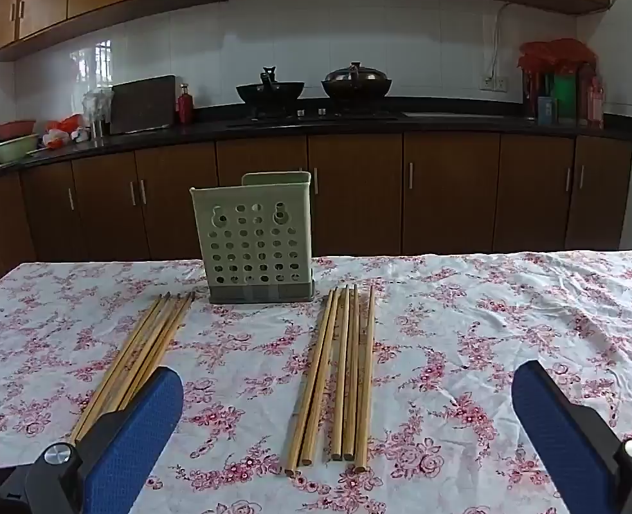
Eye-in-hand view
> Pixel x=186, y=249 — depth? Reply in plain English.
Pixel x=186, y=249 is at a depth of 171.6 cm.
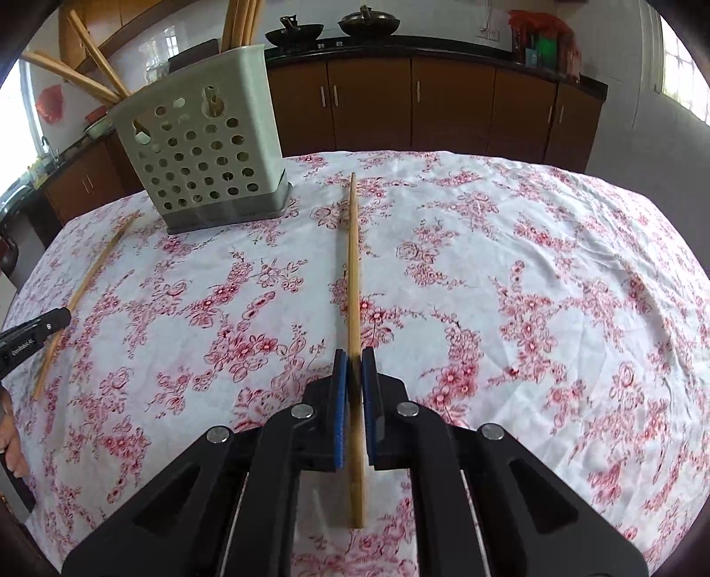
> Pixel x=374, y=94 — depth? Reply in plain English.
Pixel x=374, y=94 is at a depth of 102.8 cm.
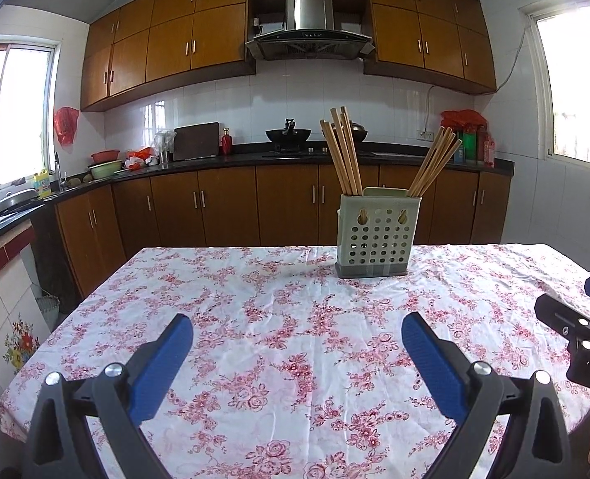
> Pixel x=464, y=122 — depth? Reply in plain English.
Pixel x=464, y=122 is at a depth of 160.3 cm.
